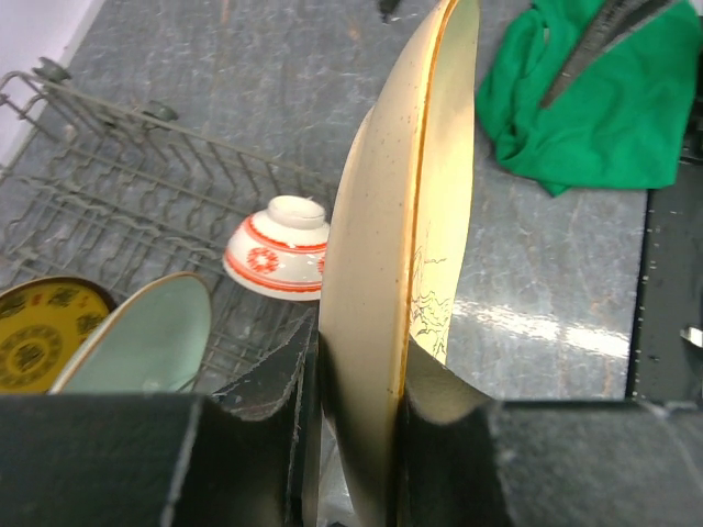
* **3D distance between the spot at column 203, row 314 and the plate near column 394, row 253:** 33.2cm
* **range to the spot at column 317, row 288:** 36.1cm
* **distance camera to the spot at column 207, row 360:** 42.4cm
